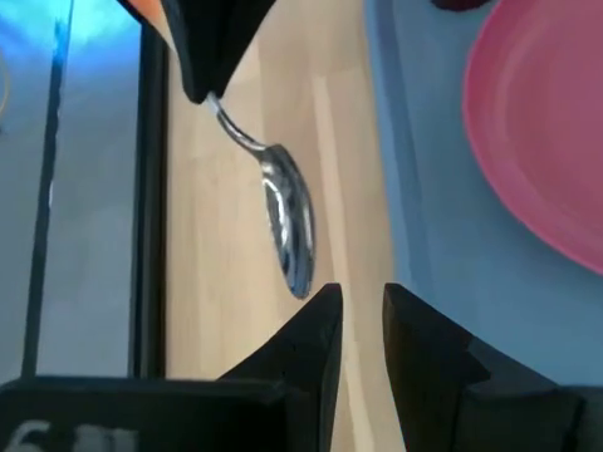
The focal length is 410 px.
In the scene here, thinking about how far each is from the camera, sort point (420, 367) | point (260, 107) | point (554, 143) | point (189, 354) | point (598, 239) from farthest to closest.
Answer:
point (260, 107), point (189, 354), point (554, 143), point (598, 239), point (420, 367)

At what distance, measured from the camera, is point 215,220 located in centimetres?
35.6

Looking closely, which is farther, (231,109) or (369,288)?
(231,109)

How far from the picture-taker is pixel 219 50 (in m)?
0.151

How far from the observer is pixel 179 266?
1.167 feet

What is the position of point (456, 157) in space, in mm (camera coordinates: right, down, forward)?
(114, -50, 293)

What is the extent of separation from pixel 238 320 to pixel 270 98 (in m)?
0.199

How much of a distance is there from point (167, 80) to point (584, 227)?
1.270 ft

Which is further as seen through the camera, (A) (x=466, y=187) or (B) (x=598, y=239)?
(A) (x=466, y=187)

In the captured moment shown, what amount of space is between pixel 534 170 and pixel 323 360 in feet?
0.824

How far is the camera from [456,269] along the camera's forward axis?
270 mm

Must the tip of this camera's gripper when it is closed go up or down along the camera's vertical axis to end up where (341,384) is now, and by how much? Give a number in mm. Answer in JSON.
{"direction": "down", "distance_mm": 90}

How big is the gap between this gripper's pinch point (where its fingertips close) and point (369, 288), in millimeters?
187

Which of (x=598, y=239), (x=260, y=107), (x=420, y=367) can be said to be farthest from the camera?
(x=260, y=107)

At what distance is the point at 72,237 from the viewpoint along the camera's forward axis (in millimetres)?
450

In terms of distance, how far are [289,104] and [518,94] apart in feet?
0.606

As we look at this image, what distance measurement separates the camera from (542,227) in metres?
0.231

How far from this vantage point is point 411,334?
3.00 inches

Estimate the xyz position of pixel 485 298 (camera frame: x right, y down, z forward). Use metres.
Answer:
(0.120, 0.047, 0.258)

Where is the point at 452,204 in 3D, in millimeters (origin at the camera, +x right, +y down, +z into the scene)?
(108, -16, 284)

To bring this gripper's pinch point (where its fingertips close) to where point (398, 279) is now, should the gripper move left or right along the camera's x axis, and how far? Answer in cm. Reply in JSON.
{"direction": "right", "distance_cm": 4.8}

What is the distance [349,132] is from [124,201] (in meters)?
0.249

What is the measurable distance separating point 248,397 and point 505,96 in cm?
30.3

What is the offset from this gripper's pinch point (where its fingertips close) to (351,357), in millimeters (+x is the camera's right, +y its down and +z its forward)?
(19, 72, 173)

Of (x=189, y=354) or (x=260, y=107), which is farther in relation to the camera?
(x=260, y=107)

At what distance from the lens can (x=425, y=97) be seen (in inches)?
12.42

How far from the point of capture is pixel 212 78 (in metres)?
0.160
